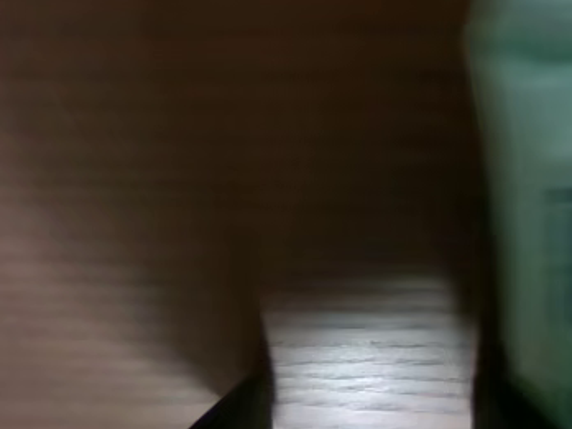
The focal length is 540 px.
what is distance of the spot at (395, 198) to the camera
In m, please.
0.078
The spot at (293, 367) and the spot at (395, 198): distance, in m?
0.035
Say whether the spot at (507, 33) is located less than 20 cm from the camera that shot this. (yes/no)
Yes
